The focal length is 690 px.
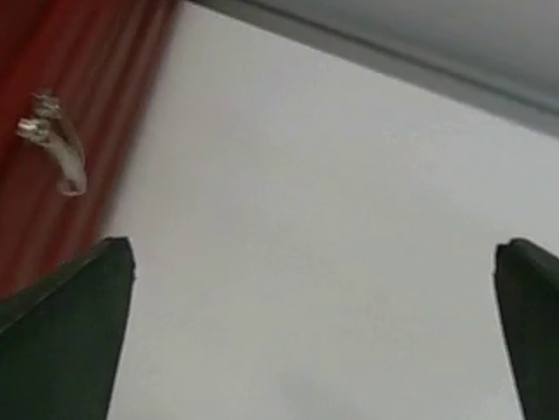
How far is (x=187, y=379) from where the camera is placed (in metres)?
0.344

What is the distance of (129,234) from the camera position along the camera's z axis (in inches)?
16.09

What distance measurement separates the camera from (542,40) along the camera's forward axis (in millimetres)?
449

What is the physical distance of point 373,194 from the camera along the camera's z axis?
40.1 centimetres

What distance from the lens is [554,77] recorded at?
0.462 m

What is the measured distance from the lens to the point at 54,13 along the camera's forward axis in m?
0.316

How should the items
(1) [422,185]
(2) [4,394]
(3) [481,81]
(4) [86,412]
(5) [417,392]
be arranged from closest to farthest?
(2) [4,394] < (4) [86,412] < (5) [417,392] < (1) [422,185] < (3) [481,81]

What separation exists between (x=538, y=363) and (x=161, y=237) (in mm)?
303

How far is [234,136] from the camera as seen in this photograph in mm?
447

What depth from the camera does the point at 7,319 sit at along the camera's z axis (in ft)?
0.343

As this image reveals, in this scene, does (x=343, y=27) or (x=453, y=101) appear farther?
(x=343, y=27)

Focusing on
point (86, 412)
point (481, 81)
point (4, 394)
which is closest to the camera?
point (4, 394)

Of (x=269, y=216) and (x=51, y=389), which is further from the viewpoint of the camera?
(x=269, y=216)

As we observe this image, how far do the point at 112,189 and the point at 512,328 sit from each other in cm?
32.2

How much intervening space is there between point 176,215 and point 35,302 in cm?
30.2

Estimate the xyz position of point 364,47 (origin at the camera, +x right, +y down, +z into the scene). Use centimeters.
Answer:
(6.6, -12.5, 51.7)

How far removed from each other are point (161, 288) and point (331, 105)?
166 millimetres

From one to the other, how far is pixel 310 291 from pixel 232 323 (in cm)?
4.4

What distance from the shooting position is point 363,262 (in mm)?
373

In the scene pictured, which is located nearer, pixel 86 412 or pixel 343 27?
pixel 86 412

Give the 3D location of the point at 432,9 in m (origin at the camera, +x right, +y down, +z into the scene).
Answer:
(0.112, -0.146, 0.486)

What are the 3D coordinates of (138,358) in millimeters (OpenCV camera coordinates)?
(-70, 74, 355)

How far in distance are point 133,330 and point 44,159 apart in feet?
0.329
